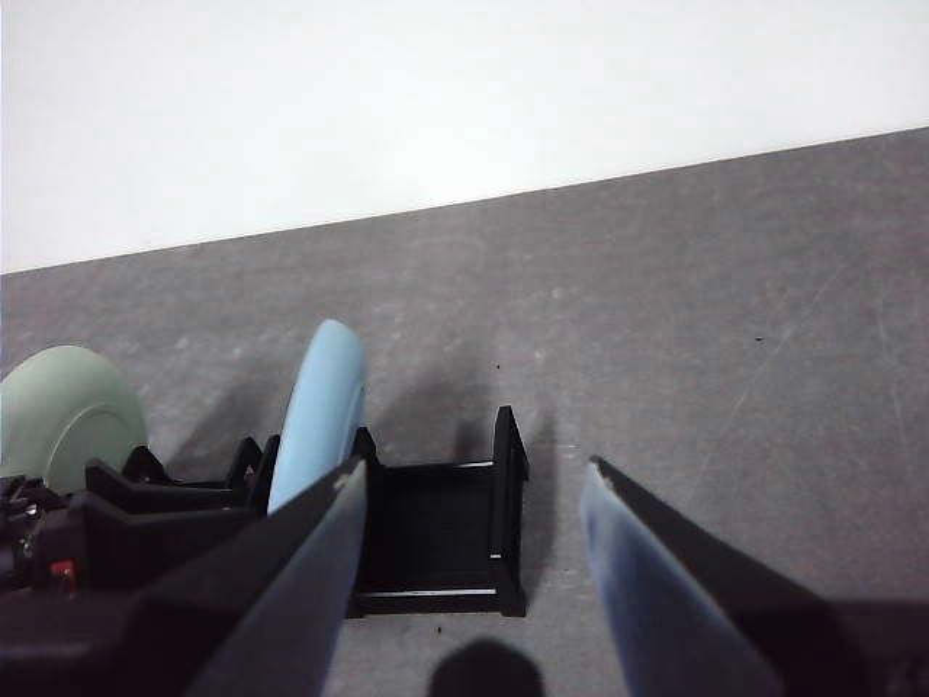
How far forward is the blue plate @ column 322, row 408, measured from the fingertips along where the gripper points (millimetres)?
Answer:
About 210 millimetres along the axis.
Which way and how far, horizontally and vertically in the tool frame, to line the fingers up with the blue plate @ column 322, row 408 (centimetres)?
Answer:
The sideways and vertical offset from the gripper's axis to the blue plate @ column 322, row 408 is 8 centimetres to the left and 9 centimetres down.
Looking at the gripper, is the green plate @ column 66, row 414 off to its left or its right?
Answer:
Left, I think.
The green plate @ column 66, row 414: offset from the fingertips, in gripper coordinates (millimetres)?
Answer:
Go 275 millimetres to the left, 130 millimetres down and 280 millimetres forward.
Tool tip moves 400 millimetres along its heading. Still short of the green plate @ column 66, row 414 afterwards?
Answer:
No.
